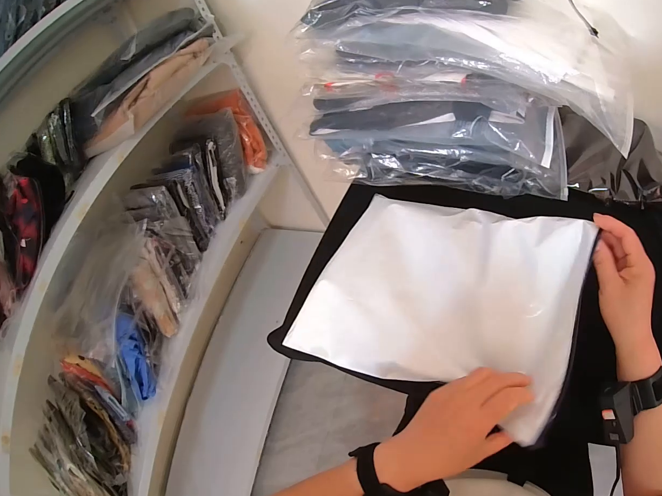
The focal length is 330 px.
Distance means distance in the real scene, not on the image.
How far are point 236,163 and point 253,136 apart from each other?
0.103 m

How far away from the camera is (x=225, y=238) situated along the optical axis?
35.81 inches

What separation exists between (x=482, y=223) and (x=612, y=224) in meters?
0.163

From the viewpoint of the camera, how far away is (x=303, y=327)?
1.472 ft

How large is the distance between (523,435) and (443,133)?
384 mm

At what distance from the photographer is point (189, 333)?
2.526 ft

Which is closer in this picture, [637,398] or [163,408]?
[637,398]

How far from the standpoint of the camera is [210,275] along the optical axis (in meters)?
0.852

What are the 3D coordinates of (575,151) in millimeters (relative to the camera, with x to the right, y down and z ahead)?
(409, -186, 447)

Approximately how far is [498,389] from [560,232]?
0.612 ft

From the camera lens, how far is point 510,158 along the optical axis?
1.330ft

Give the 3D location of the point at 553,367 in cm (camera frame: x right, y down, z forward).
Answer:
(21.0, 11.4, 25.1)

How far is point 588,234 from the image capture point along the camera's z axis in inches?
10.69

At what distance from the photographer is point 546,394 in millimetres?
245

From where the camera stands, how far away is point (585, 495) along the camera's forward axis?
33.7 centimetres

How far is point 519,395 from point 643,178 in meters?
0.437

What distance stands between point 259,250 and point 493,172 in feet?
3.878

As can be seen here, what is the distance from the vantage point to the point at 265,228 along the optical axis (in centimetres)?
156.5

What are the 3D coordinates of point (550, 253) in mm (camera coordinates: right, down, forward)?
(229, 0, 296)
